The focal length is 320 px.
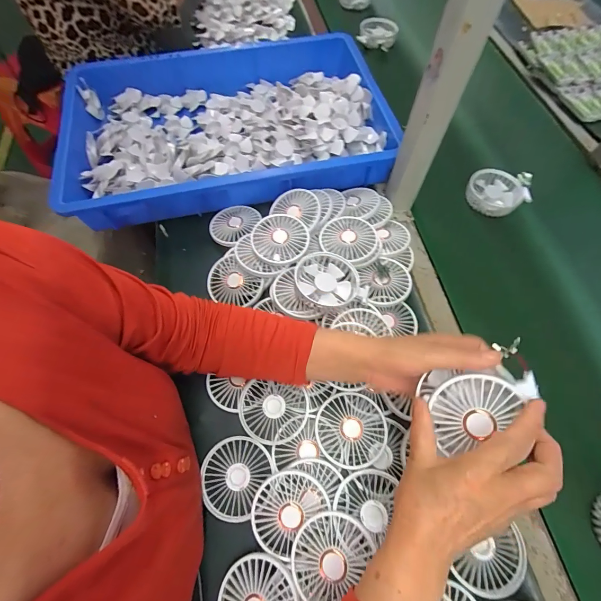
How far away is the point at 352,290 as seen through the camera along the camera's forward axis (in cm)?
45.3

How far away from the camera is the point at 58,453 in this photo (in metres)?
0.201

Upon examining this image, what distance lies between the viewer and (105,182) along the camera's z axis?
544 millimetres

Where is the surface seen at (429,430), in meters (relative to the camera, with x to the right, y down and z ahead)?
(0.120, 0.121, 0.300)

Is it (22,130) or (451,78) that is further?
(22,130)

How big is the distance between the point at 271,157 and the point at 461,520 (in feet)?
1.812

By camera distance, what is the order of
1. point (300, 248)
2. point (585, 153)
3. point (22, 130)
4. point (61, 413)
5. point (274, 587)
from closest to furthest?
point (61, 413) < point (274, 587) < point (300, 248) < point (585, 153) < point (22, 130)

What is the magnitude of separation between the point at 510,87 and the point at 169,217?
0.843m

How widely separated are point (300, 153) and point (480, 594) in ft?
2.083

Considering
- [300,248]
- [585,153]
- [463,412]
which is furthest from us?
[585,153]

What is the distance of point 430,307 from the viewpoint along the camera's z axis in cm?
49.7

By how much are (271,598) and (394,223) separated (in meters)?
0.528

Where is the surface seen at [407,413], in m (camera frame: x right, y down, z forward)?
(0.137, 0.144, 0.410)

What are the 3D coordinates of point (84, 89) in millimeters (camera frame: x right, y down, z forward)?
(-417, -406, 619)

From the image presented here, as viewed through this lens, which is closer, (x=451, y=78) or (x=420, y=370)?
(x=420, y=370)

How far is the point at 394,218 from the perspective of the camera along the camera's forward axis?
574 mm

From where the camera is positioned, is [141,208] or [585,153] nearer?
[141,208]

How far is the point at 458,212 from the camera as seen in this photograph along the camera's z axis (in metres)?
0.599

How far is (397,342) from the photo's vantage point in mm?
325

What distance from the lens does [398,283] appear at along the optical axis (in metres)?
0.483

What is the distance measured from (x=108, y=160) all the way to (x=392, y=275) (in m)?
0.536

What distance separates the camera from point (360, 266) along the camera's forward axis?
1.599ft

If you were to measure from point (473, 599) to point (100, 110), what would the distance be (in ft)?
3.141
